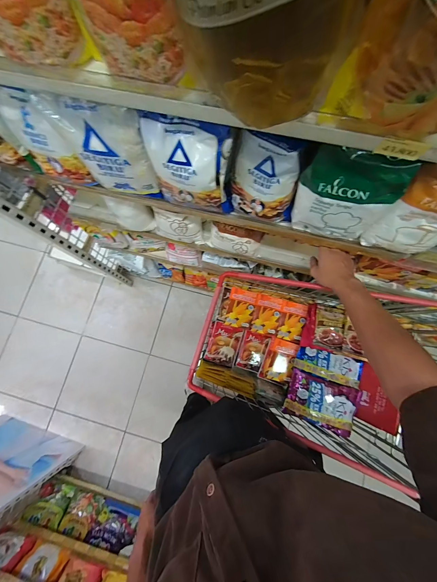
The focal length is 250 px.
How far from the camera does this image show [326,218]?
1.418 feet

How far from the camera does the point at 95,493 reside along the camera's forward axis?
3.720 ft

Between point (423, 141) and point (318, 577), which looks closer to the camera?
point (318, 577)

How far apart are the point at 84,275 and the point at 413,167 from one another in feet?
5.22

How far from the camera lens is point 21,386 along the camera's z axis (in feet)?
4.63

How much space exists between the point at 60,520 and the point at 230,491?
129.1 cm

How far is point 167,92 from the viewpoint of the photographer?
0.29 meters

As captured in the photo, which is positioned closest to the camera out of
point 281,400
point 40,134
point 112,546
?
point 40,134

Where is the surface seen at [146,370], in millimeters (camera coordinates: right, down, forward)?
(-406, 450, 1383)

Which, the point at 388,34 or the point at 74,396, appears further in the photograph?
the point at 74,396

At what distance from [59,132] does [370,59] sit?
1.421 feet

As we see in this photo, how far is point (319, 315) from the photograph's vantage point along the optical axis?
75.6 cm

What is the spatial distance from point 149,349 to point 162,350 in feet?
0.24

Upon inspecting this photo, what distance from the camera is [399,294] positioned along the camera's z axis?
70.6 centimetres

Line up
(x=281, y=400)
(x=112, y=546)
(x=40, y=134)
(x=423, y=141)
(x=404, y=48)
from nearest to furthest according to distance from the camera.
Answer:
(x=404, y=48) → (x=423, y=141) → (x=40, y=134) → (x=281, y=400) → (x=112, y=546)

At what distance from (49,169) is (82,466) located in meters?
1.45

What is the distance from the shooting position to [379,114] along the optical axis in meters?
0.24

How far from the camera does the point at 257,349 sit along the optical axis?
0.81 meters

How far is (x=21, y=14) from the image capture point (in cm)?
24.4

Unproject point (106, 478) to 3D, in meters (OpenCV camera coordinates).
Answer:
(-0.574, 0.964, 1.261)

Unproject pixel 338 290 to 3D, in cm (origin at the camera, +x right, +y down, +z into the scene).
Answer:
(23.9, 0.0, 49.2)

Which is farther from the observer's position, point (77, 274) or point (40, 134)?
point (77, 274)

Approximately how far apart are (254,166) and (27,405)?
1.71m
